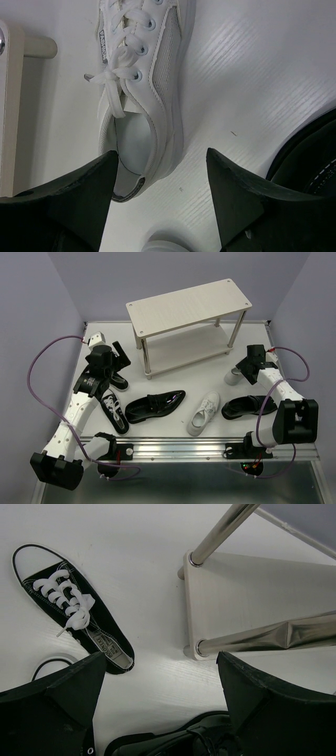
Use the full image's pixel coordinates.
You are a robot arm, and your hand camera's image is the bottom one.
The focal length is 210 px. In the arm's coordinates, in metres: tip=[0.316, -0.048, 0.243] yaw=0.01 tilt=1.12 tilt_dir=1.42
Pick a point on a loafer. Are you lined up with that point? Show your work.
Loafer: pixel (173, 743)
Spot straight below the gripper: (131, 665)
Gap right in the image ≈ 0.065 m
Gap up in the image ≈ -0.114 m
Image right, in the arm's axes = (cos(yaw), sin(yaw)) = (cos(0.01), sin(0.01)) = (1.000, 0.010)
Image up, in the arm's axes = (-sin(yaw), cos(yaw)) = (-0.010, 1.000)
Move = gap right · image right + gap up · image up = 0.065 · (1.000, 0.010) + (-0.114) · (-0.010, 1.000) = (0.066, -0.113) m
Target = tip + move = (0.316, -0.048) + (0.066, -0.113) = (0.382, -0.161) m
Distance to move = √(0.066² + (-0.113)²) = 0.131 m
Lined up (within 0.02 m)? 0.131 ≥ 0.02, so no
